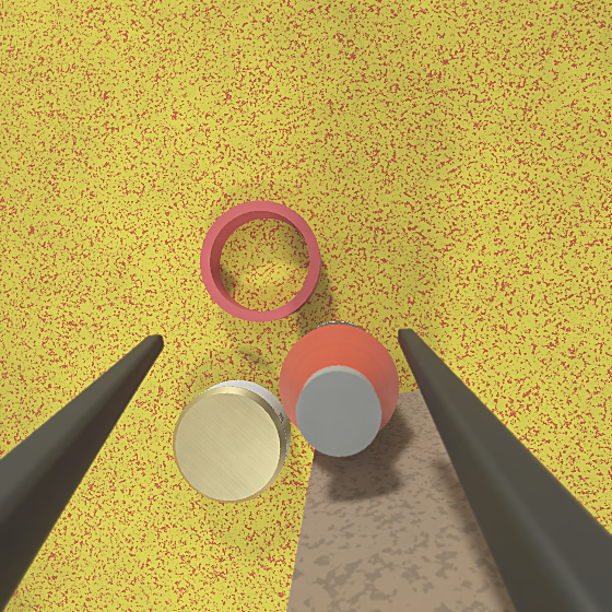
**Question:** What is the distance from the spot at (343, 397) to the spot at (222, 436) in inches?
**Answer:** about 7 in

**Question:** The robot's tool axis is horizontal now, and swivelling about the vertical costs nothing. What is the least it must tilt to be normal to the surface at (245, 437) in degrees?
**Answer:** about 90 degrees

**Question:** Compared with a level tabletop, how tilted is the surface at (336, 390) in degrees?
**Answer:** about 0 degrees

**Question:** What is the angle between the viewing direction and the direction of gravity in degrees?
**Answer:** about 5 degrees

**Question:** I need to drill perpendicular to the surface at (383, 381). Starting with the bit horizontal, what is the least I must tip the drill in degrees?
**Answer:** about 26 degrees

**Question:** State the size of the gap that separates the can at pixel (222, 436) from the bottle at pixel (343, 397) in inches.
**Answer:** about 1 in

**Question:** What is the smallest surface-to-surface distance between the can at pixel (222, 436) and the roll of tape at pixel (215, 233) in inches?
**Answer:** about 2 in

